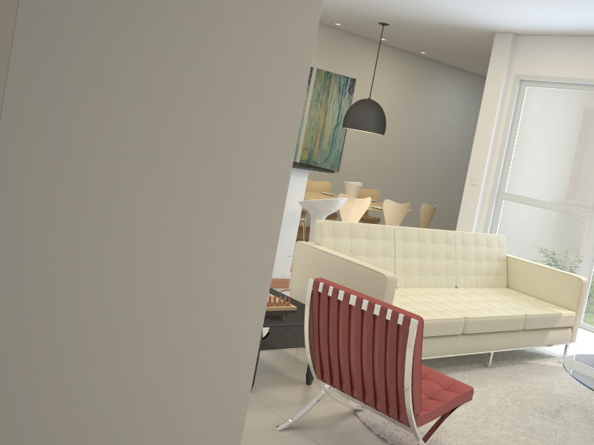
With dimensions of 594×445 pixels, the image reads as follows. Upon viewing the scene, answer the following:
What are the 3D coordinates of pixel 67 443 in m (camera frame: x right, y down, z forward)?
(-0.57, 0.55, 1.81)

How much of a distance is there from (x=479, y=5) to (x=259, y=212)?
19.9 ft

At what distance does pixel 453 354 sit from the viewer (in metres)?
5.11

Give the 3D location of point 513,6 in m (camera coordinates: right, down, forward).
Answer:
(2.21, -2.21, 7.01)

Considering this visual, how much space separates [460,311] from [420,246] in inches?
29.8

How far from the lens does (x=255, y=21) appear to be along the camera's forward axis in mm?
1871

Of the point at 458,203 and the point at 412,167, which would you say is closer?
the point at 412,167

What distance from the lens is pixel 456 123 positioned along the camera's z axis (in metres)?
12.8

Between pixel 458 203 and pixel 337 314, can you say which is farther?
pixel 458 203

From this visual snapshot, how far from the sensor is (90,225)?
1716mm

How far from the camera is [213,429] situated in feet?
6.84

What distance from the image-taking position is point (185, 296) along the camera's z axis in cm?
193

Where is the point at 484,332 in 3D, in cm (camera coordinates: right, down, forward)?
(142, 83, 533)

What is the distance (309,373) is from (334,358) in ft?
2.74

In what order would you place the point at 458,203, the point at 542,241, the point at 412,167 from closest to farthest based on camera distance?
the point at 542,241
the point at 412,167
the point at 458,203

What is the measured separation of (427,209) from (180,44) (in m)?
8.04

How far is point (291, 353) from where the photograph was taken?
5.00m

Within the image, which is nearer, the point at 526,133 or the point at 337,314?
the point at 337,314

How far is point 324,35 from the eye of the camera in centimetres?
1051

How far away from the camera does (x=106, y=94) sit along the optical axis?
5.47 ft

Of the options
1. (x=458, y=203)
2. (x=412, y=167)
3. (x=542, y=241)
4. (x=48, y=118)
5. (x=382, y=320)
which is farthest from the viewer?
(x=458, y=203)

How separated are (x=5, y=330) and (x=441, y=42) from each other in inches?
366

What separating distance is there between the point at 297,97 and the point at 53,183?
0.72 metres
